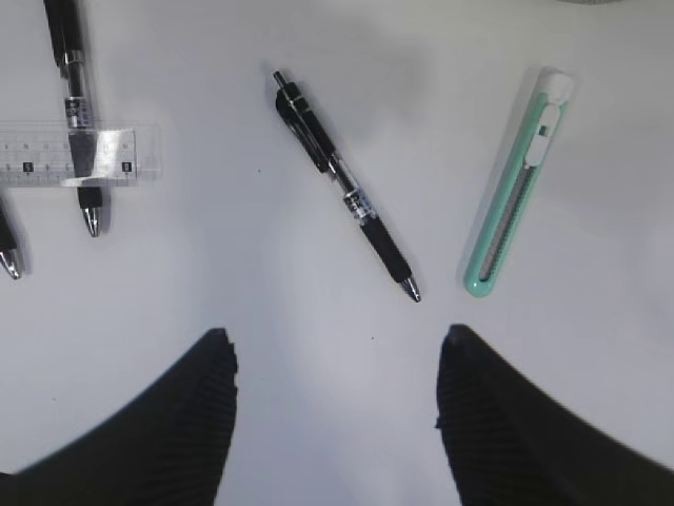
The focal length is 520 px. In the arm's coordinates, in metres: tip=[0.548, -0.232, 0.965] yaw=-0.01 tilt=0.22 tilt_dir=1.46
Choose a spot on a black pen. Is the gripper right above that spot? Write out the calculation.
Black pen: at (342, 185)
Where the gripper would land: (321, 215)
Offset right in the image ≈ 0.012 m
Offset up in the image ≈ 0.018 m
Image right, in the arm's axes = (cos(yaw), sin(yaw)) = (cos(-0.01), sin(-0.01)) = (1.000, -0.010)
Image up, in the arm's axes = (-sin(yaw), cos(yaw)) = (0.010, 1.000)
Move = offset right × image right + offset up × image up = 0.012 × (1.000, -0.010) + 0.018 × (0.010, 1.000) = (0.012, 0.018) m
Target = tip + move = (0.548, -0.232) + (0.012, 0.018) = (0.560, -0.214) m
Distance to move = √(0.012² + 0.018²) = 0.022 m
Lined up (within 0.02 m)? 0.022 ≥ 0.02, so no
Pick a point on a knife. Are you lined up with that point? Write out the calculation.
Knife: at (516, 201)
Where the gripper would land: (321, 215)
Offset right in the image ≈ 0.107 m
Offset up in the image ≈ 0.008 m
Image right, in the arm's axes = (cos(yaw), sin(yaw)) = (cos(-0.01), sin(-0.01)) = (1.000, -0.010)
Image up, in the arm's axes = (-sin(yaw), cos(yaw)) = (0.010, 1.000)
Move = offset right × image right + offset up × image up = 0.107 × (1.000, -0.010) + 0.008 × (0.010, 1.000) = (0.107, 0.007) m
Target = tip + move = (0.548, -0.232) + (0.107, 0.007) = (0.655, -0.225) m
Distance to move = √(0.107² + 0.007²) = 0.107 m
Lined up (within 0.02 m)? 0.107 ≥ 0.02, so no
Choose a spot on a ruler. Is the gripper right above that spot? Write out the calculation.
Ruler: at (42, 157)
Where the gripper would land: (321, 215)
Offset right in the image ≈ -0.144 m
Offset up in the image ≈ 0.033 m
Image right, in the arm's axes = (cos(yaw), sin(yaw)) = (cos(-0.01), sin(-0.01)) = (1.000, -0.010)
Image up, in the arm's axes = (-sin(yaw), cos(yaw)) = (0.010, 1.000)
Move = offset right × image right + offset up × image up = -0.144 × (1.000, -0.010) + 0.033 × (0.010, 1.000) = (-0.144, 0.034) m
Target = tip + move = (0.548, -0.232) + (-0.144, 0.034) = (0.404, -0.198) m
Distance to move = √((-0.144)² + 0.034²) = 0.148 m
Lined up (within 0.02 m)? 0.148 ≥ 0.02, so no
